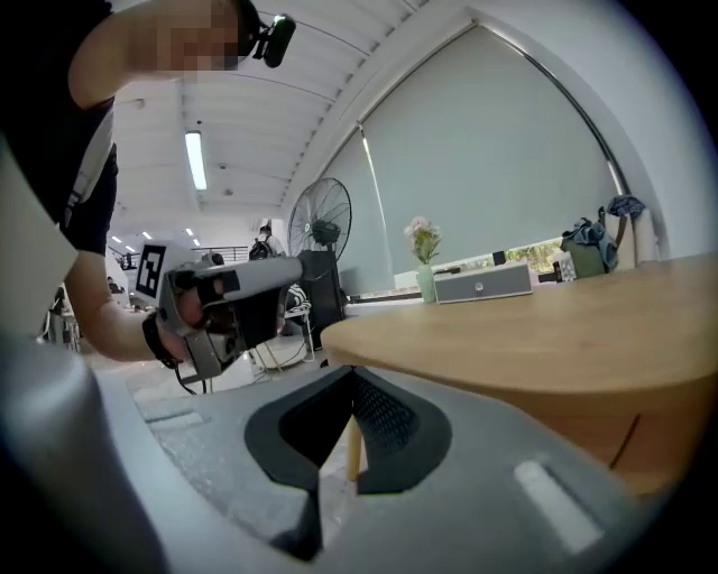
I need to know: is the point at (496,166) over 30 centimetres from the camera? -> Yes
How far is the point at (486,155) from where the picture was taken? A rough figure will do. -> About 74 centimetres from the camera.
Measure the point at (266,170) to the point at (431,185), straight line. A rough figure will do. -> About 269 centimetres apart.
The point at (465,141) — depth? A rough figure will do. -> Around 81 centimetres.
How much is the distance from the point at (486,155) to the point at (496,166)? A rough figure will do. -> Somewhere around 10 centimetres.
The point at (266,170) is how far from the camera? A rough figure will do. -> It's roughly 234 centimetres from the lens.
